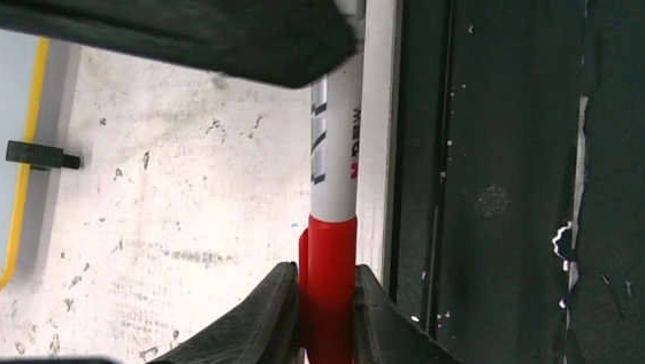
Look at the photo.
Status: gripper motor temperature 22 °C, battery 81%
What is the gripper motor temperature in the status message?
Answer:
22 °C
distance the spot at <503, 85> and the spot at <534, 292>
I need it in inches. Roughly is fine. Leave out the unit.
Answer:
4
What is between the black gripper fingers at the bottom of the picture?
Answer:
The red end of a marker
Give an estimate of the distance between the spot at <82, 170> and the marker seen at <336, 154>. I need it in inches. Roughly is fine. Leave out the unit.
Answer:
11
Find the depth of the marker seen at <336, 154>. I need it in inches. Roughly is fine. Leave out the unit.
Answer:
4
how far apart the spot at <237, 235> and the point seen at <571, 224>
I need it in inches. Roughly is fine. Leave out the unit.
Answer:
7
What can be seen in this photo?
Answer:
A white marker with a red cap, black gripper parts, a scuffed white surface, a dark surface and a yellow-edged item with a black knob.
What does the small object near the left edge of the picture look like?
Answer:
A black knob or screw
